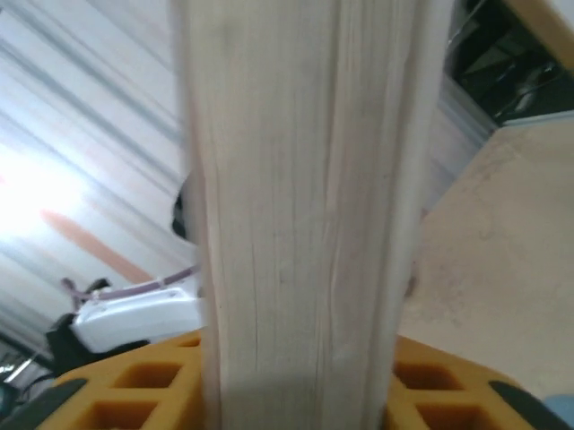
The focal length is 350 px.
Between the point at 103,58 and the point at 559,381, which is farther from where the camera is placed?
the point at 103,58

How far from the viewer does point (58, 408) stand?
0.06m

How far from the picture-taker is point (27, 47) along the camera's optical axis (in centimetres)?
69.1

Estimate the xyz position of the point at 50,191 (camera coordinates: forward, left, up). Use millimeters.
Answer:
(737, 506, 48)

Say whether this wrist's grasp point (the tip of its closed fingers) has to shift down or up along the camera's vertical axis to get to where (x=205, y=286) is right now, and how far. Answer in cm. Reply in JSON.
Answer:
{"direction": "up", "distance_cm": 2.4}

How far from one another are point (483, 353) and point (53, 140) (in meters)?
0.86

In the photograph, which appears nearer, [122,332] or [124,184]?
[122,332]

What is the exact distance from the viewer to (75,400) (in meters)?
0.06

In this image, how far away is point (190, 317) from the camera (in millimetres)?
339

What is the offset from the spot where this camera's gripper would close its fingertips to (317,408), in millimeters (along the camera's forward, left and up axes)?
(-35, -4, 3)

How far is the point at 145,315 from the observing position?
353mm

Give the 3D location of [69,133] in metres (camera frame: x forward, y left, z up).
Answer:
(0.725, 0.458, 0.167)

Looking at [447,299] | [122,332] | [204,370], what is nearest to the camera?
[204,370]

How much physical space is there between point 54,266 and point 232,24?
88.7 centimetres

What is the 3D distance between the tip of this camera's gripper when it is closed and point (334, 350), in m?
0.04

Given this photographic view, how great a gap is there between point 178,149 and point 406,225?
2.505 feet

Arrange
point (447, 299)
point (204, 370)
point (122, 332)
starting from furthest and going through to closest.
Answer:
point (447, 299), point (122, 332), point (204, 370)

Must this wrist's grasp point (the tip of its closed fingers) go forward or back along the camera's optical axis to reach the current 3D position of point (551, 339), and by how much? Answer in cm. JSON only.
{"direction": "forward", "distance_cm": 30.4}

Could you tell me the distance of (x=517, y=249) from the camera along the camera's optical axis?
0.52 m

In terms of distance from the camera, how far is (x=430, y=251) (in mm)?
689

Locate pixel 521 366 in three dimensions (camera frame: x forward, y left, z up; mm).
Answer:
(401, -269, -177)

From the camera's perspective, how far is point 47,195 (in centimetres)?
73.8

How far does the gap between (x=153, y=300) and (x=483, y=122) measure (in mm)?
762

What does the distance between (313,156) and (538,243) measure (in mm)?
570

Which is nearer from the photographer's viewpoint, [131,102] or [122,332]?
[122,332]

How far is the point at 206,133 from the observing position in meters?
0.05

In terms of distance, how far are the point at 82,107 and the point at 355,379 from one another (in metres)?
0.83
